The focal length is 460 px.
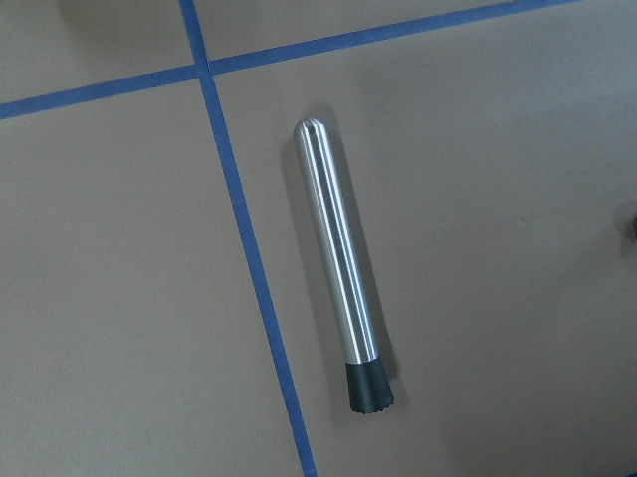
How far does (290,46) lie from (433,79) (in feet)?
0.353

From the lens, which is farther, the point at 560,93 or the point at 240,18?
the point at 560,93

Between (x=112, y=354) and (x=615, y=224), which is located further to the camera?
(x=615, y=224)

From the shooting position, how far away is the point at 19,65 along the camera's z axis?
30.1 centimetres

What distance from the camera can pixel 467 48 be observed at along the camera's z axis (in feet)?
1.131

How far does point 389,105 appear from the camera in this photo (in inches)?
13.33

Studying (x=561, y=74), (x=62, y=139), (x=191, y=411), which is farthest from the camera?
(x=561, y=74)

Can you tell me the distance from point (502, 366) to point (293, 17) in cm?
30.5

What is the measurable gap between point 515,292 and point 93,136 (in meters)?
0.327

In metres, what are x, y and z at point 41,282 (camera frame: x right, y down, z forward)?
(-0.186, 0.028, 0.310)

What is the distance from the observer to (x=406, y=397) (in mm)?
352

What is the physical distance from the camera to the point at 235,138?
32.4cm

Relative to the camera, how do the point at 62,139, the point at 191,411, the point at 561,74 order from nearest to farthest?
the point at 62,139
the point at 191,411
the point at 561,74

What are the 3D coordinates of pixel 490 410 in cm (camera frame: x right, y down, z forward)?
(13.4, 13.3, 36.3)

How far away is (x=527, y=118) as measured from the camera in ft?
1.163

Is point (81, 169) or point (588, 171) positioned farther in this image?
point (588, 171)

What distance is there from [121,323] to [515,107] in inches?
12.91

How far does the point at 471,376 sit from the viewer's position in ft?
1.178

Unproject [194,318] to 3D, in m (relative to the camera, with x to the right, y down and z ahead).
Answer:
(-0.088, 0.055, 0.326)

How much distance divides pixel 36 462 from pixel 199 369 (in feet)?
0.413

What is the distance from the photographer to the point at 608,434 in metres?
0.379

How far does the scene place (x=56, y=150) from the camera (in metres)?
0.307

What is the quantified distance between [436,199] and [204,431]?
24.0 centimetres
